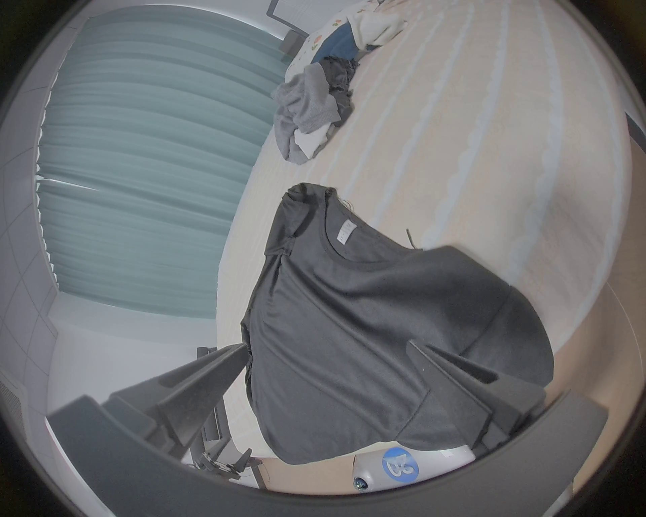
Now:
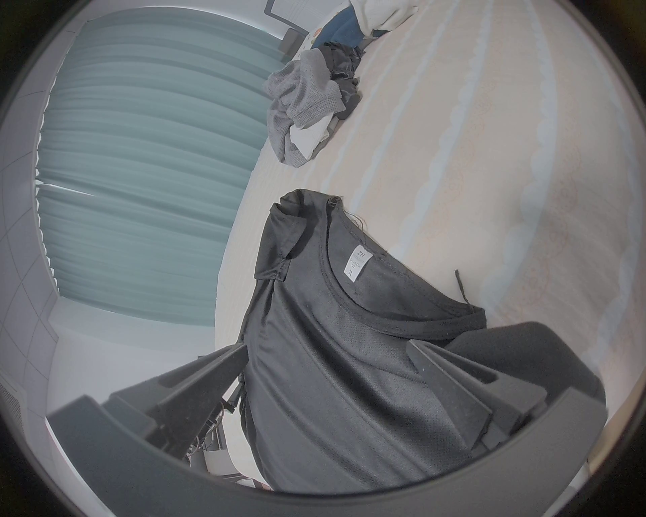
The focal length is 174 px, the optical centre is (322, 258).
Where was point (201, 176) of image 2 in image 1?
[202, 171]
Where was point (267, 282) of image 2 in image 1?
[275, 257]
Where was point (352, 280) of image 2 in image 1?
[343, 243]
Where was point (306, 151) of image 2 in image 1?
[308, 152]
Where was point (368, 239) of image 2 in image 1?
[354, 216]
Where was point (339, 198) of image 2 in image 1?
[334, 189]
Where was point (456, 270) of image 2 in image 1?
[407, 228]
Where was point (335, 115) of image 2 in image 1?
[332, 124]
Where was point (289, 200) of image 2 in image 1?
[295, 191]
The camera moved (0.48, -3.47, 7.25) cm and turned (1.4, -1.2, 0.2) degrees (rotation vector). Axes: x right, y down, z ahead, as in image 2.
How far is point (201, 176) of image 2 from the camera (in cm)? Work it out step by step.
Same point in image 1: (202, 171)
Lens distortion: too large to triangulate
Estimated depth ≈ 117.4 cm
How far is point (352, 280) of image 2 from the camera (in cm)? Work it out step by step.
Same point in image 1: (343, 243)
Lens distortion: small
With the camera's turn undone = (343, 243) rotated by (-1.4, 1.2, -0.2) degrees = (347, 247)
Disparity in y = 247 - 280 = -33 px
Pixels from centre = 247 - 258 = -11 px
Depth = (focal length * move down - pixels from centre * move ahead) / disparity = (174 * (-3.47) - (-11) * 7.25) / (-33) = (-603.78 - (-79.75)) / (-33) = -524.03 / (-33) = 15.9 cm
